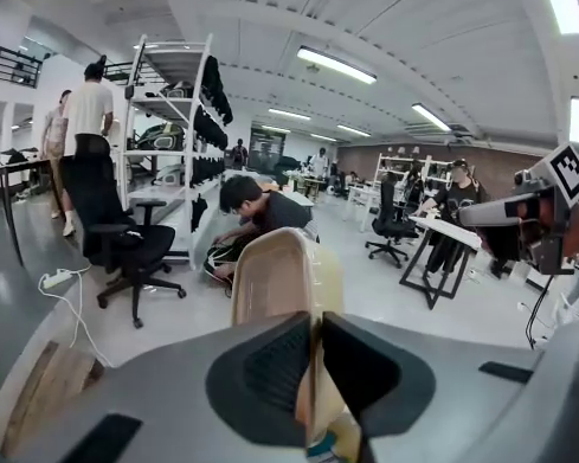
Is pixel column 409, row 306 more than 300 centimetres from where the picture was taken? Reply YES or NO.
NO

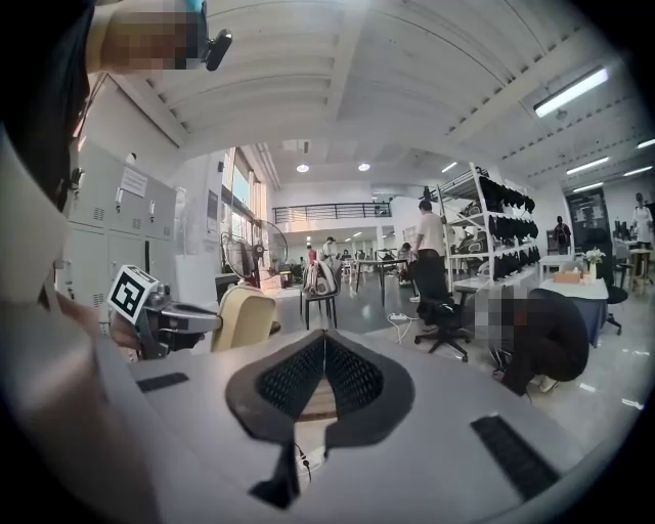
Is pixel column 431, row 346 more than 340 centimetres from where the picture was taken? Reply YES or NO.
NO

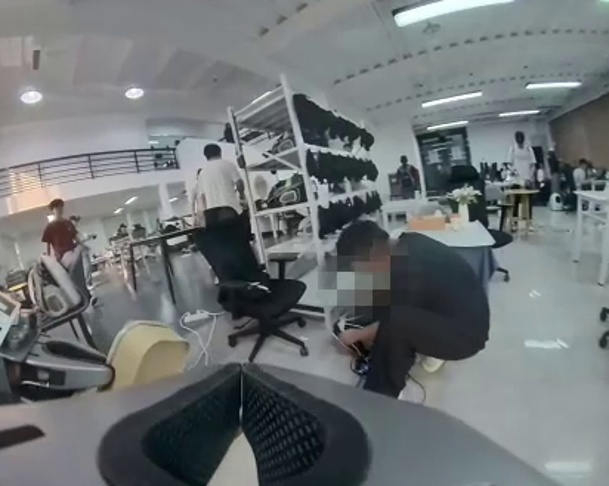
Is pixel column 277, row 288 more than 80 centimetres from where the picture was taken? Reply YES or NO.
YES

